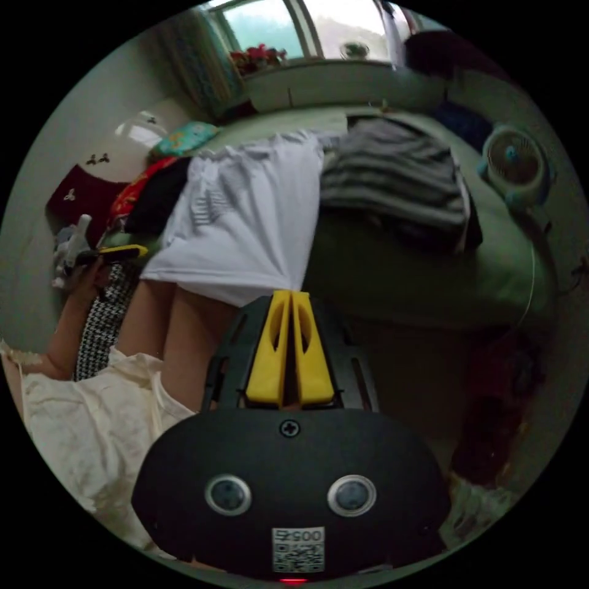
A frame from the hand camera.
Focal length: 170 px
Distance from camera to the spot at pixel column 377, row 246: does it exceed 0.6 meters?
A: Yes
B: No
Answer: B
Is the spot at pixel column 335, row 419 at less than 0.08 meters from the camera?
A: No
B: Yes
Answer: B
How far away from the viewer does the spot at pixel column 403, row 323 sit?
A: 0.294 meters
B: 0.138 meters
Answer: A
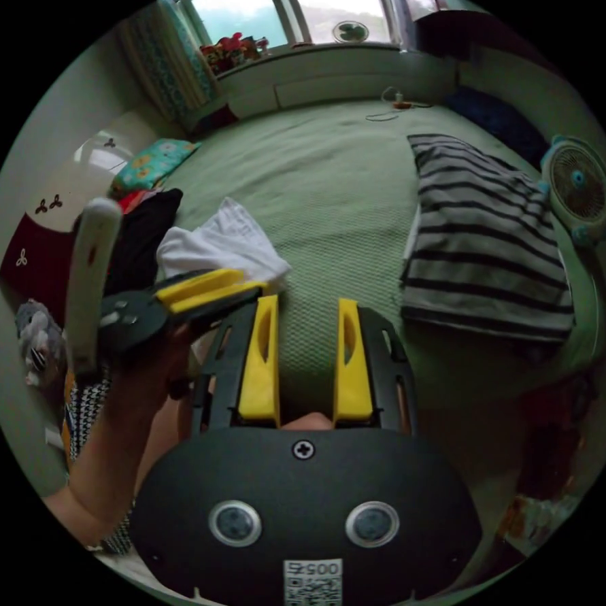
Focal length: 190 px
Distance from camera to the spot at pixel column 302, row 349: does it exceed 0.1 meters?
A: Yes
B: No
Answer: A
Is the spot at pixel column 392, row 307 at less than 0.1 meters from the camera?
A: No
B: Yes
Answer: A
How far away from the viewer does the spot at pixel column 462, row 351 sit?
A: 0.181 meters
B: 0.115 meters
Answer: A
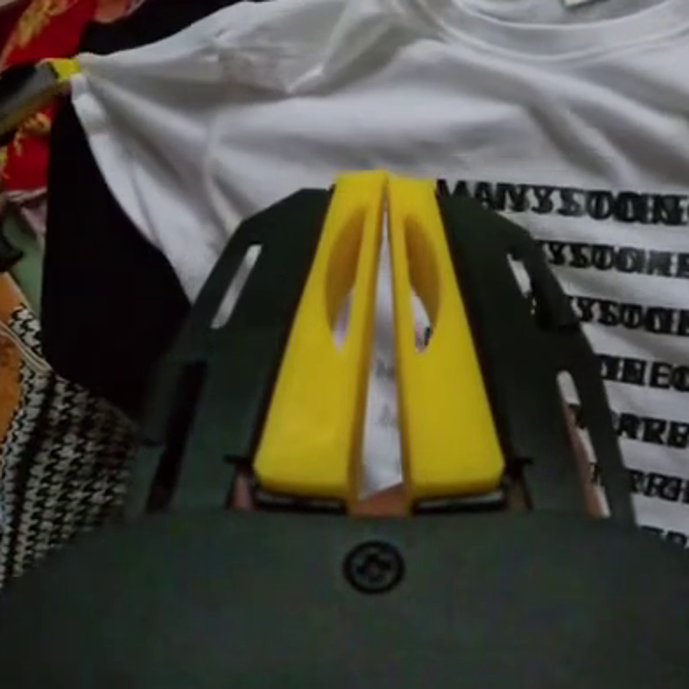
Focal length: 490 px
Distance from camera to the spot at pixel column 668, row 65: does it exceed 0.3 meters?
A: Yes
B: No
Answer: B
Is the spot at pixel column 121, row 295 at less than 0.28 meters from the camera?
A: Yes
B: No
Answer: B
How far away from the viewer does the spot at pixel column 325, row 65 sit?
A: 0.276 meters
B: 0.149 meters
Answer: A
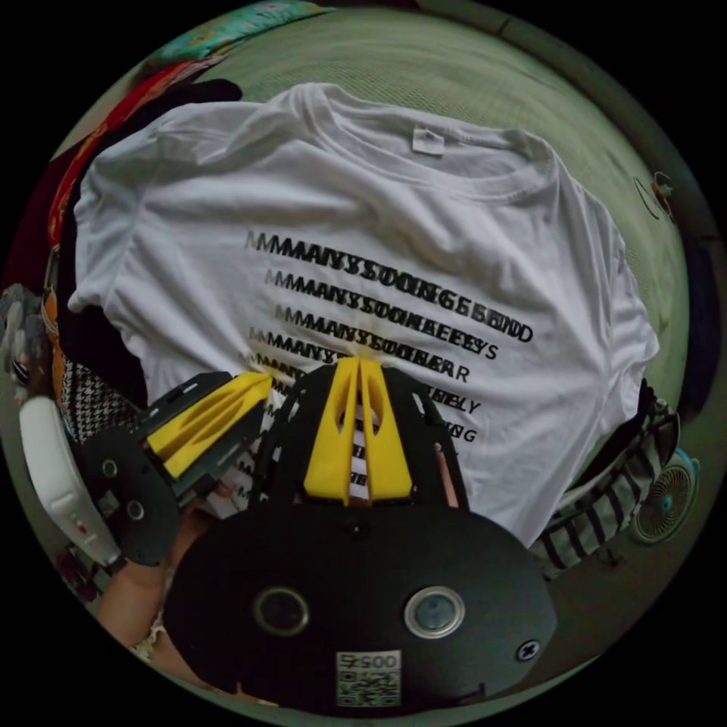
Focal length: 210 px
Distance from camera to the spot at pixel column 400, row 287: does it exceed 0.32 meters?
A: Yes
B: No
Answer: B
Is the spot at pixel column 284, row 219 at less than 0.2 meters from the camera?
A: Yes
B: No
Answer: A
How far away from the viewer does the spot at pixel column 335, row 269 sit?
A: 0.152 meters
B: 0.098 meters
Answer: A
